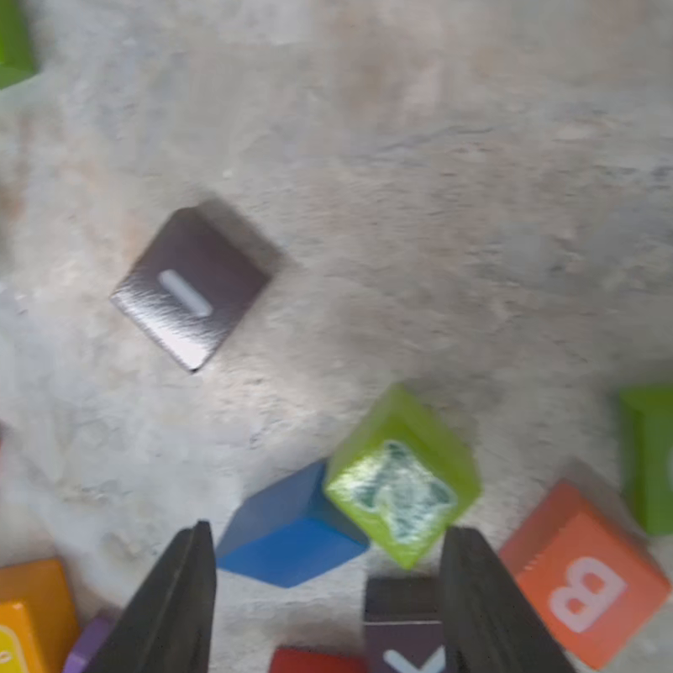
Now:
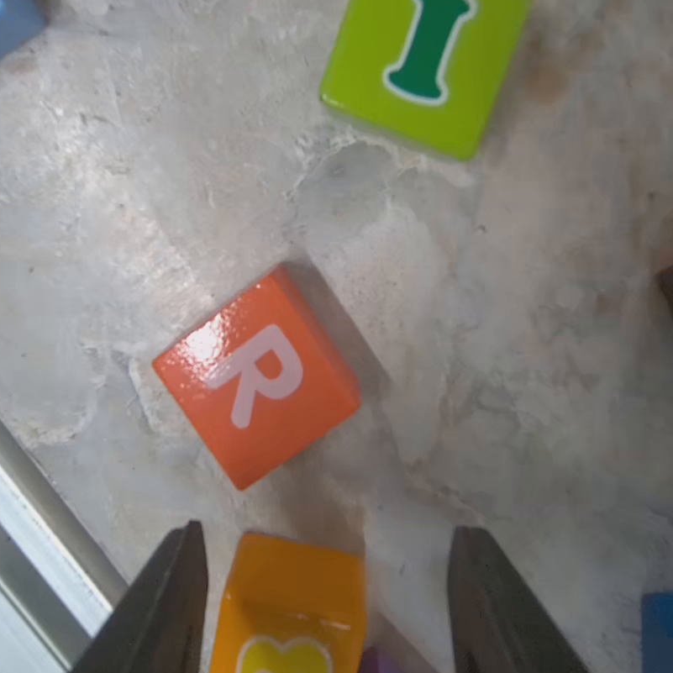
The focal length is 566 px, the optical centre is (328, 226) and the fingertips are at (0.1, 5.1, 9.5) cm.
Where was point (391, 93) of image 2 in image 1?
out of view
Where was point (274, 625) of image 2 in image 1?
out of view
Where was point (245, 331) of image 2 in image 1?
out of view
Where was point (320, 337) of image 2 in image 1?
out of view
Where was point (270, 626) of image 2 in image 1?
out of view
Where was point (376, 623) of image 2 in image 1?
[89, 596]
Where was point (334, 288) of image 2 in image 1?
out of view
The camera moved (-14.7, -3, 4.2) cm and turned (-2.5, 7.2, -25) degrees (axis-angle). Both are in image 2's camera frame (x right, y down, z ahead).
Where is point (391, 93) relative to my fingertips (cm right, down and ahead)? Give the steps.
Match in image 1: out of view, so can't triangulate
Estimated depth ≈ 9.8 cm
Right of the camera ≈ 1.1 cm
Down from the camera ≈ -2.1 cm
From the fingertips = (right, down, depth) − fingertips = (1.1, -2.1, 9.8) − (0.1, 5.1, 9.5) = (1.0, -7.2, 0.3) cm
Between the fingers? no
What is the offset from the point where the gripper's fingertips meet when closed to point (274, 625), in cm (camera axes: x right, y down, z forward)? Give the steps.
Match in image 1: out of view, so can't triangulate
Estimated depth ≈ 11.0 cm
Right of the camera ≈ -1.0 cm
Down from the camera ≈ 7.2 cm
From the fingertips = (right, down, depth) − fingertips = (-1.0, 7.2, 11.0) − (0.1, 5.1, 9.5) = (-1.1, 2.1, 1.5) cm
Between the fingers? no
